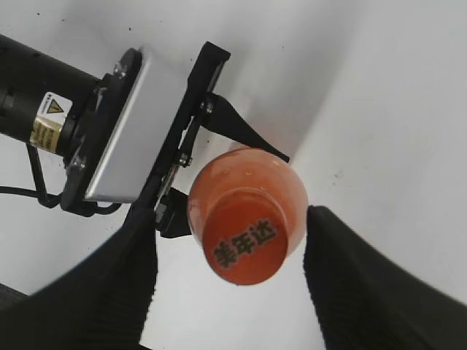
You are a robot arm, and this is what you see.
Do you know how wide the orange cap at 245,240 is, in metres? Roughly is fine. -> Looks like 0.03 metres.
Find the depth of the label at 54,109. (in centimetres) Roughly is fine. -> Estimated at 21 centimetres.
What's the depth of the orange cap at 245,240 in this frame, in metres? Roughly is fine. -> About 0.12 metres.
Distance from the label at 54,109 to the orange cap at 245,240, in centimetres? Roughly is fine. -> I'd say 15 centimetres.
